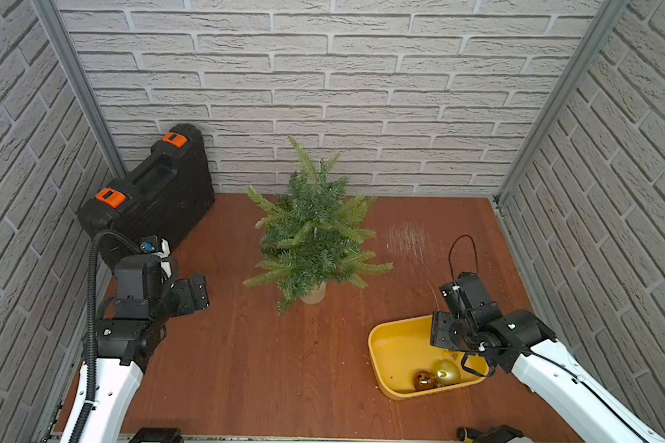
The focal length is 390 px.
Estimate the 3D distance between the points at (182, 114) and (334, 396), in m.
0.811
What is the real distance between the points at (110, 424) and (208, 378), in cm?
43.8
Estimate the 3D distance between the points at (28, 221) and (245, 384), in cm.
56.5
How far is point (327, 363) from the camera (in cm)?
89.9
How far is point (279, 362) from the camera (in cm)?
89.6
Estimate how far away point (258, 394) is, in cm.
85.8
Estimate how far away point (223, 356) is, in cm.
90.9
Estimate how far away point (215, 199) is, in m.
1.218
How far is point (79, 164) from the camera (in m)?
0.988
